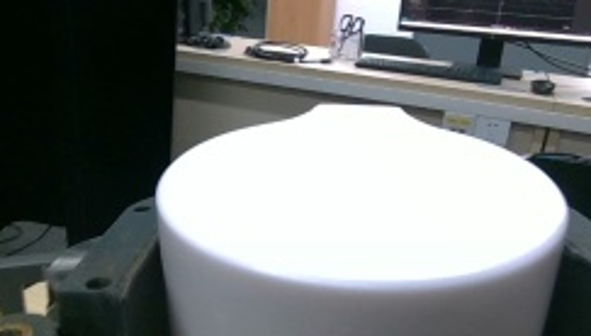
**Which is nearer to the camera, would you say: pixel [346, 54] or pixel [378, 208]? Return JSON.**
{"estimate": "pixel [378, 208]"}

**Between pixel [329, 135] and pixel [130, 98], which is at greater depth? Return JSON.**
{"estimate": "pixel [130, 98]"}

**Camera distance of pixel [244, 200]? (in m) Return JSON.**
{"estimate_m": 0.07}

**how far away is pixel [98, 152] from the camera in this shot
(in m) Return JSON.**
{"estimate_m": 1.58}

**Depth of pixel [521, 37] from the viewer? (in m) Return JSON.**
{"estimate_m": 1.66}

